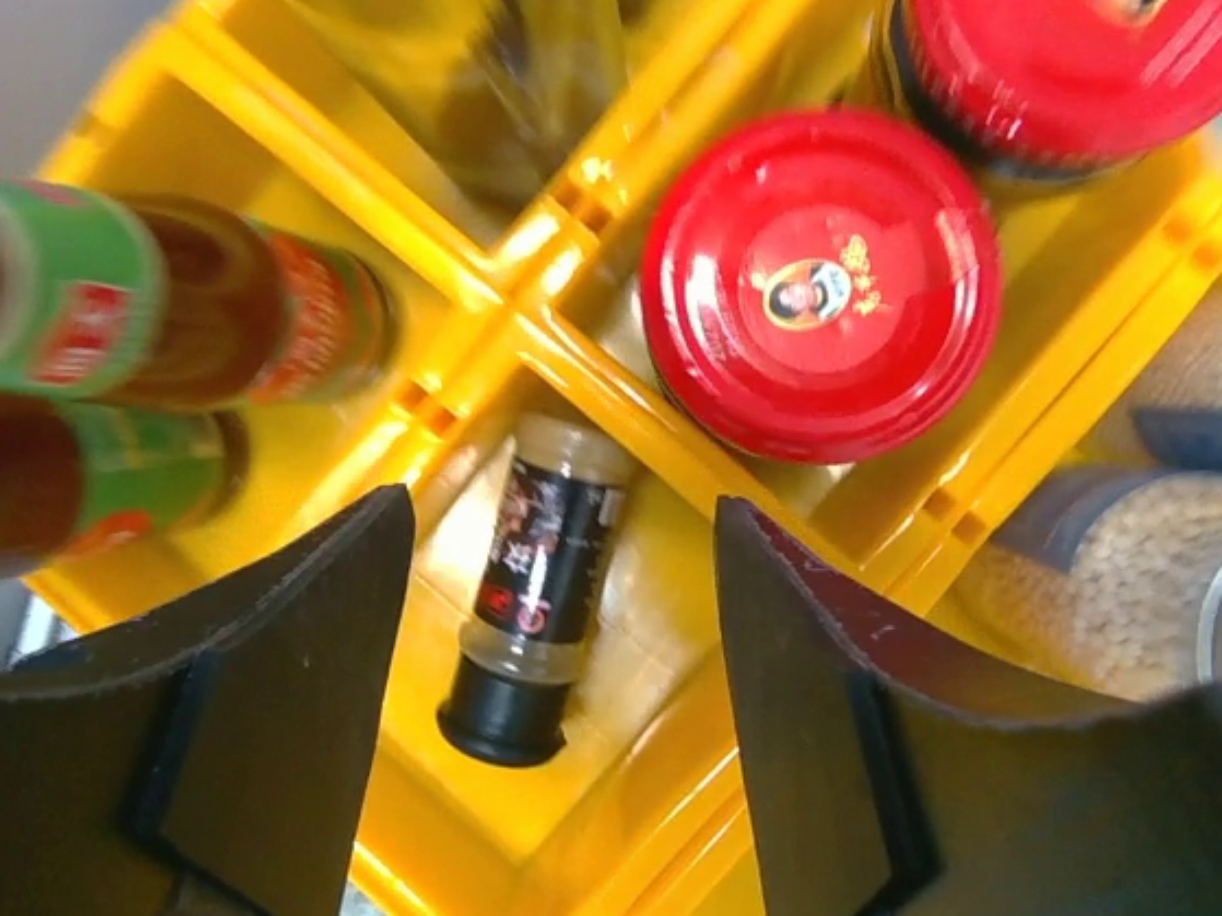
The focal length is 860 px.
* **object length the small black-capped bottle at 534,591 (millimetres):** 103
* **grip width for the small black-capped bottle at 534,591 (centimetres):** 3.7
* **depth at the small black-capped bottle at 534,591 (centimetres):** 25.2
